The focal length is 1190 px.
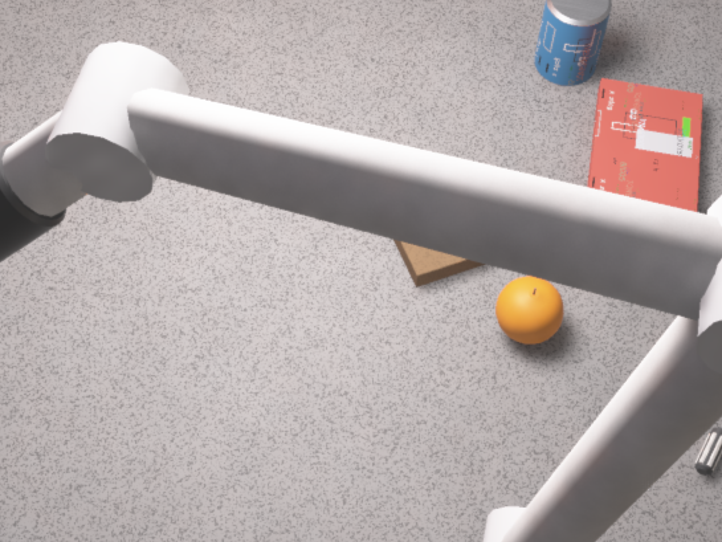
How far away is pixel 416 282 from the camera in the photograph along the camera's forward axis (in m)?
1.240

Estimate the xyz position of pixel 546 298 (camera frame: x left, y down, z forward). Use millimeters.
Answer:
(-184, 28, 1172)

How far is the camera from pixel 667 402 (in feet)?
1.958

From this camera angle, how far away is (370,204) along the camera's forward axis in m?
0.598

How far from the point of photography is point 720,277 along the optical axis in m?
0.511

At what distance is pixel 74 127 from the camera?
662 millimetres

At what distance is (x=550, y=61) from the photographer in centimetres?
137.2

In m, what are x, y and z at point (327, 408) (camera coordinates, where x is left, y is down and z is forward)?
(0.032, 0.136, 1.174)

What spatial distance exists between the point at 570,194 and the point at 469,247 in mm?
56

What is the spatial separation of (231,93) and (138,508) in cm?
50.7

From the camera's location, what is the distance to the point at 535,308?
3.828 ft

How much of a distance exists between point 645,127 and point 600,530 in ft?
2.267

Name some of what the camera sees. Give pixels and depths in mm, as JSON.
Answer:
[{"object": "can", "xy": [571, 32], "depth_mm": 1319}, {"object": "screwdriver", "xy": [713, 448], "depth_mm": 1137}]

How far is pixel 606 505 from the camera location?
2.334 feet
